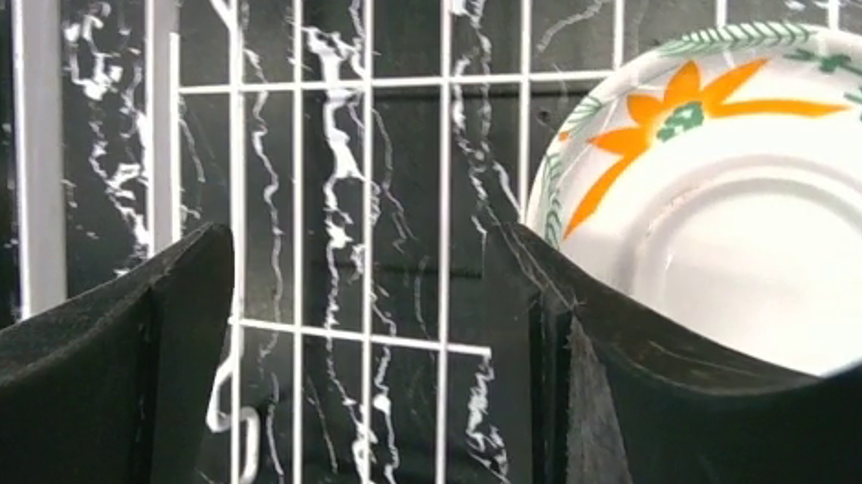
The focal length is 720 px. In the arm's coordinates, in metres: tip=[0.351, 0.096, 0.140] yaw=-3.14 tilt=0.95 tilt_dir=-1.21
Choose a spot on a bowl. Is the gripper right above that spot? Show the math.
Bowl: pixel (763, 241)
Going straight down, the gripper lands at: (518, 198)
Gap right in the picture ≈ 0.079 m
Gap up in the picture ≈ -0.009 m
Picture right, in the arm's axes = (cos(yaw), sin(yaw)) = (cos(-3.14), sin(-3.14)) = (-1.000, -0.002)
Picture up, in the arm's axes = (-sin(yaw), cos(yaw)) = (0.002, -1.000)
Move = gap right × picture right + gap up × picture up = 0.079 × (-1.000, -0.002) + (-0.009) × (0.002, -1.000) = (-0.079, 0.009) m
New position = tip + move = (0.351, 0.096) + (-0.079, 0.009) = (0.272, 0.105) m
Distance to move = √((-0.079)² + 0.009²) = 0.080 m
Lined up (within 0.02 m)? 0.080 ≥ 0.02, so no
